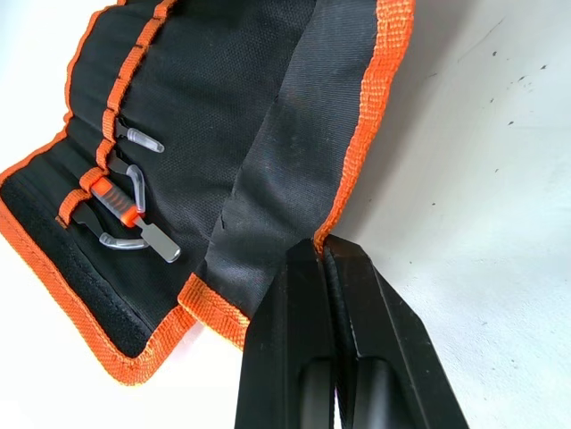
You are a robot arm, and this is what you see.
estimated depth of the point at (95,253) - 15.0 cm
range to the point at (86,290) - 14.4 cm
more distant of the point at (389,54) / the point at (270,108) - the point at (270,108)
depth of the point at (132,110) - 15.7 cm
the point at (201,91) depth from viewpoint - 13.4 cm
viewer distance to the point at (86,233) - 15.7 cm
